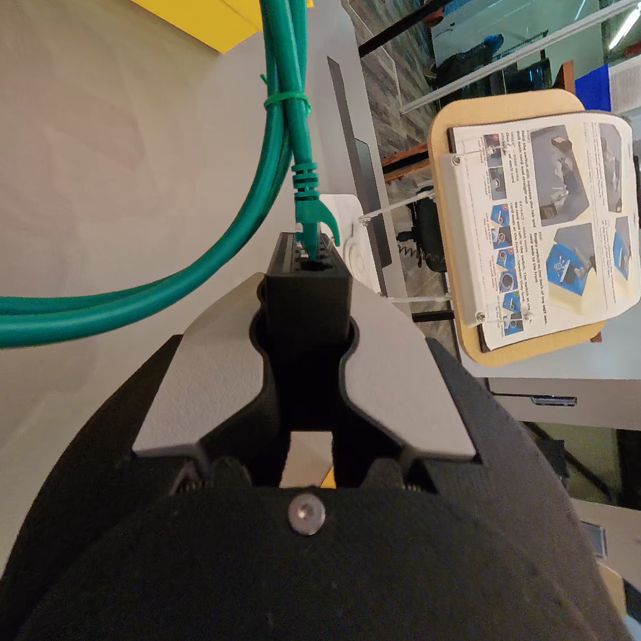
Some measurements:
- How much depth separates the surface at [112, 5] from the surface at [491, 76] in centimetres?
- Around 430.7 cm deeper.
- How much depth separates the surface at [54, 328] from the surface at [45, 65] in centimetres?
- Around 10.5 cm deeper.
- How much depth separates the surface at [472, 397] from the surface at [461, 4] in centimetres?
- Around 471.9 cm deeper.
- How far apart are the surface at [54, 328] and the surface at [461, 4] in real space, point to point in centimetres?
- Roughly 735.8 cm in a straight line.
